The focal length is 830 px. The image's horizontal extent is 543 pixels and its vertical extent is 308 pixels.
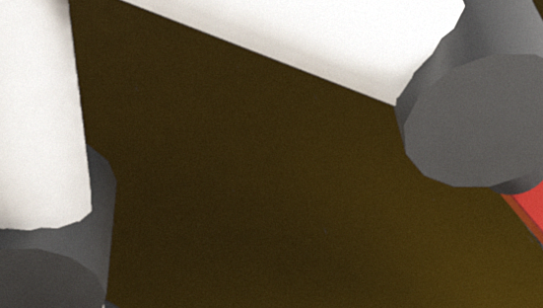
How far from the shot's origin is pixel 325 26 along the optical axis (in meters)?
0.468

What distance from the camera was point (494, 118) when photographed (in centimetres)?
49.2

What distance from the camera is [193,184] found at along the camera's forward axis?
0.973 metres

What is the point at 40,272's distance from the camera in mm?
587

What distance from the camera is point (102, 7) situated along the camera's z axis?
1.222m

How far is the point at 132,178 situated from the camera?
973mm

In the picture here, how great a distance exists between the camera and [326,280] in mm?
883

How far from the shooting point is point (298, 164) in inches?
39.74

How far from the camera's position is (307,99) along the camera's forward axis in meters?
1.101
